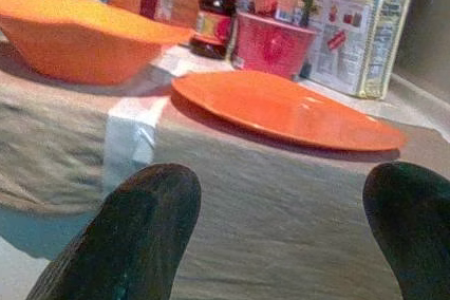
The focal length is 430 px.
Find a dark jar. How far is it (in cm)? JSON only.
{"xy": [218, 3], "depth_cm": 65.5}
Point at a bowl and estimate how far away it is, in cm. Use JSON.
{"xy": [79, 40], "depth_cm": 32.8}
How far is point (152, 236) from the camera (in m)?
0.070
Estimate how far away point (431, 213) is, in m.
0.076
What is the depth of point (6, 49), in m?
0.413
